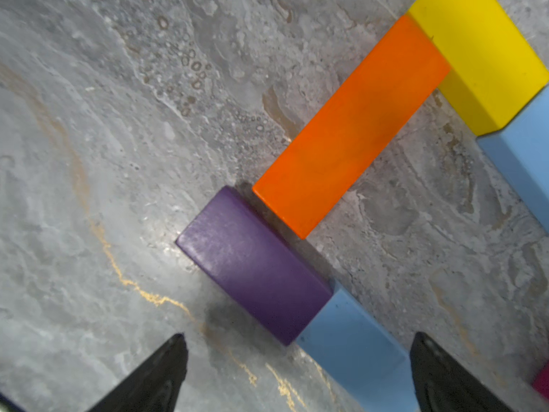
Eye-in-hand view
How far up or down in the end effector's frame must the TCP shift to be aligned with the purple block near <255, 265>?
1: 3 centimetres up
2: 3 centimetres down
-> 1
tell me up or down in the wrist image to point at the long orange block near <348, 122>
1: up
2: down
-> 1
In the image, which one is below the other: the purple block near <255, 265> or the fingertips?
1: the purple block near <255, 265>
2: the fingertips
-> 2
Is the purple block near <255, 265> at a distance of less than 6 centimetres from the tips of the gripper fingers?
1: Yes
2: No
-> 1
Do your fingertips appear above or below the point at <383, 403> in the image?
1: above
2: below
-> 1
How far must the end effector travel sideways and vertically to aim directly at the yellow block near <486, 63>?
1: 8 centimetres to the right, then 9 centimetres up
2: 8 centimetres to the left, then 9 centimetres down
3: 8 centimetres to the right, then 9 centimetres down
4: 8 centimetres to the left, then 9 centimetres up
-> 1
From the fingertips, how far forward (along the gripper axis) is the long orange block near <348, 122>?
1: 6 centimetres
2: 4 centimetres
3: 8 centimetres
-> 2
